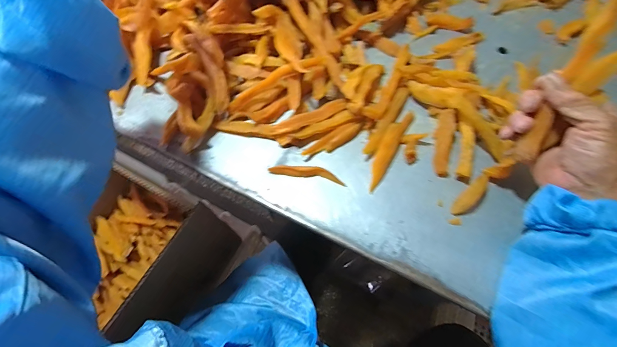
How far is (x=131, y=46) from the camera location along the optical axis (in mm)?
436

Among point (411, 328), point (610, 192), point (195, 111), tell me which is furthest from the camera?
point (411, 328)

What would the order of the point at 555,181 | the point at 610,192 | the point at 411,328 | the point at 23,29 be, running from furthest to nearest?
1. the point at 411,328
2. the point at 555,181
3. the point at 610,192
4. the point at 23,29

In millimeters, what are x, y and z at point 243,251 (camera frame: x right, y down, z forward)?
(-166, 201, 751)

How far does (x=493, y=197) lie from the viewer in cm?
32.4

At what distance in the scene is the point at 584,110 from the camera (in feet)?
0.806

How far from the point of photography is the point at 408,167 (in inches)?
13.78

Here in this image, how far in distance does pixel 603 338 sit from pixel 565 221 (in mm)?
84

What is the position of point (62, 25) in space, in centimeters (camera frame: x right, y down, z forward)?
(-18.5, -11.1, 22.0)

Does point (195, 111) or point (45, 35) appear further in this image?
point (195, 111)

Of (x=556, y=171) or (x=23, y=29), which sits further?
(x=556, y=171)

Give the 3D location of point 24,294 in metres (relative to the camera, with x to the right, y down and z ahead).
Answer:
(-0.182, 0.078, 0.188)

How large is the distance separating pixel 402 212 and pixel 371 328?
0.609 meters

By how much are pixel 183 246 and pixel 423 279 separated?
371 millimetres

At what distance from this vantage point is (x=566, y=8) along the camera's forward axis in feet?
1.493

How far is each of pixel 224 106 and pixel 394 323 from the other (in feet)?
2.199

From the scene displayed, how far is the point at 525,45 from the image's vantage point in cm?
43.3

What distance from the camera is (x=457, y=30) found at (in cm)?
45.1

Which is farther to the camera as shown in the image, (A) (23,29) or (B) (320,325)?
(B) (320,325)

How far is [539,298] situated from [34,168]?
1.375ft

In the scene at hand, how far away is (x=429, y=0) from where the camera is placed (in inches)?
18.95

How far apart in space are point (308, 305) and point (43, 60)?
0.466 metres

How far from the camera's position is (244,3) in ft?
1.345
